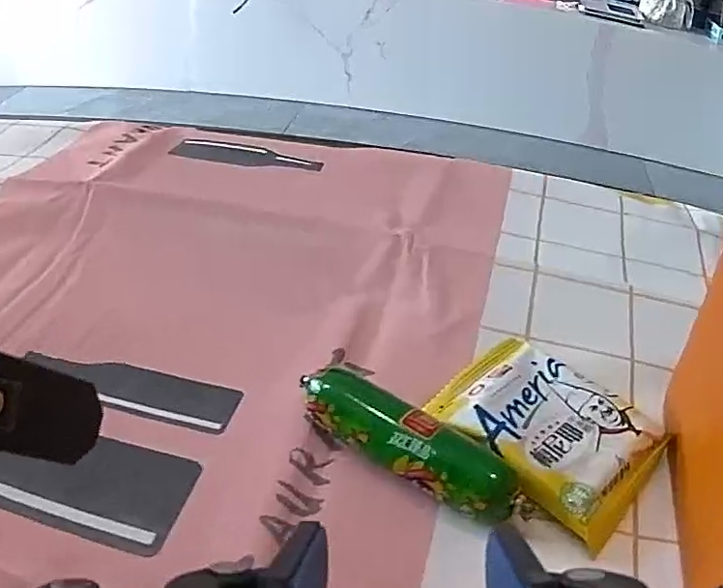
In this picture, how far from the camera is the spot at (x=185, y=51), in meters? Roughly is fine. The spot at (x=185, y=51) is at a depth of 1.64 m.
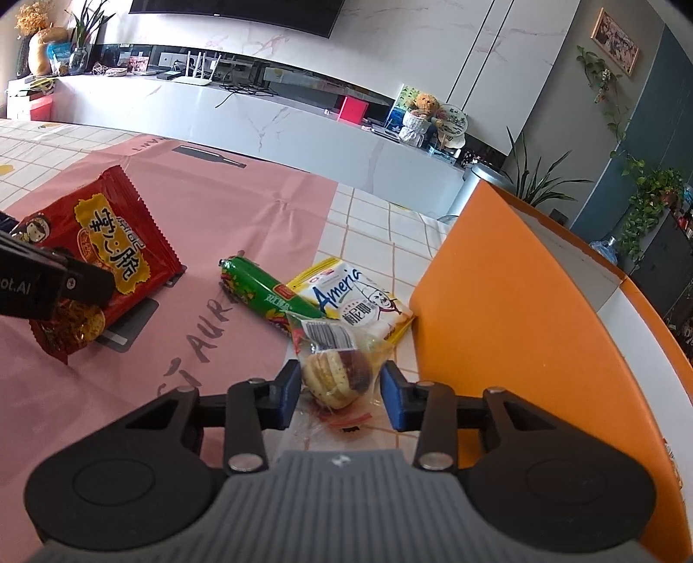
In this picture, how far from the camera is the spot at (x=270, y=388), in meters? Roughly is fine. The spot at (x=270, y=388) is at a depth of 0.10 m.
